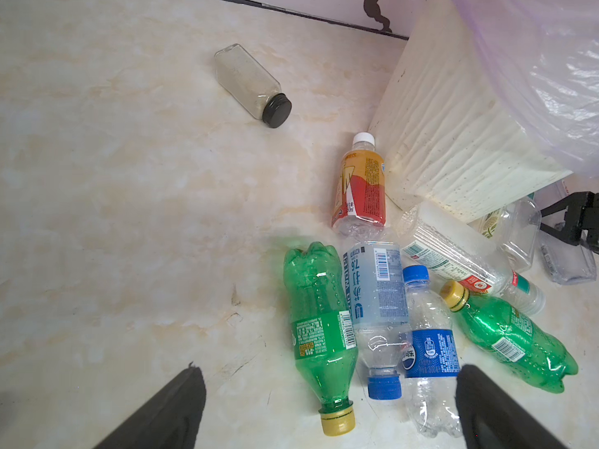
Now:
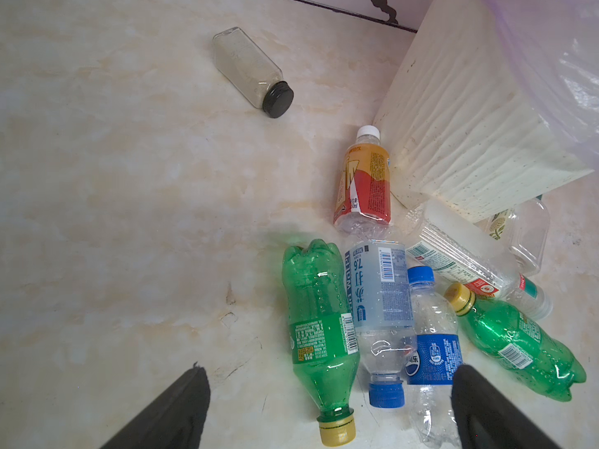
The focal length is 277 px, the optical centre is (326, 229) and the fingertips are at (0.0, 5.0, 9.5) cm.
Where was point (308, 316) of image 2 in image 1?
[309, 314]
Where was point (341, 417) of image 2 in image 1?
[341, 409]
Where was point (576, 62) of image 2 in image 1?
[545, 74]
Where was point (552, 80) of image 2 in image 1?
[526, 90]
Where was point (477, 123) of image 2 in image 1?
[462, 129]
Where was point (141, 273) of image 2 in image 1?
[152, 278]
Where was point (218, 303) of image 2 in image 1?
[224, 304]
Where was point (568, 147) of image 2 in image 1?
[544, 150]
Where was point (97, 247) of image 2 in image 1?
[111, 254]
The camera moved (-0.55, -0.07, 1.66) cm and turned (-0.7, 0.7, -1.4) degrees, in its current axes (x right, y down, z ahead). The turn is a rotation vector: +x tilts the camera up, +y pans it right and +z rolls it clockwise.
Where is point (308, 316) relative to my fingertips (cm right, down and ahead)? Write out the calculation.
In image 1: (309, 314)
Lens distortion: small
With the camera's turn undone = (309, 314) rotated by (0.7, -0.7, 1.4) degrees = (304, 310)
Disparity in y = 310 − 316 = -6 px, too small to triangulate
Estimated depth ≈ 23.5 cm
Right of the camera ≈ -1.5 cm
Down from the camera ≈ 7.0 cm
Offset = (right, down, depth) − fingertips = (-1.5, 7.0, 23.5) − (0.0, 5.0, 9.5) = (-1.5, 2.0, 14.0) cm
Between the fingers? no
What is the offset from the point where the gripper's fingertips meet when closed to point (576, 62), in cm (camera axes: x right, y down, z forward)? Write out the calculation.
In image 1: (545, 74)
Lens distortion: small
With the camera's turn undone = (545, 74) rotated by (0.7, -0.7, 1.4) degrees = (545, 76)
Disparity in x = 545 − 576 = -31 px
Pixels from centre = 545 − 326 = 219 px
Depth = (focal length × move right − pixels from centre × move ahead) ÷ disparity = (277 × (-0.55) − 219 × 1.66) ÷ (-31) = (-152.35 − 363.54) ÷ (-31) = -515.89 ÷ (-31) = 16.6 cm
Right of the camera ≈ 15.1 cm
Down from the camera ≈ -9.4 cm
Offset = (right, down, depth) − fingertips = (15.1, -9.4, 16.6) − (0.0, 5.0, 9.5) = (15.1, -14.4, 7.1) cm
Between the fingers? no
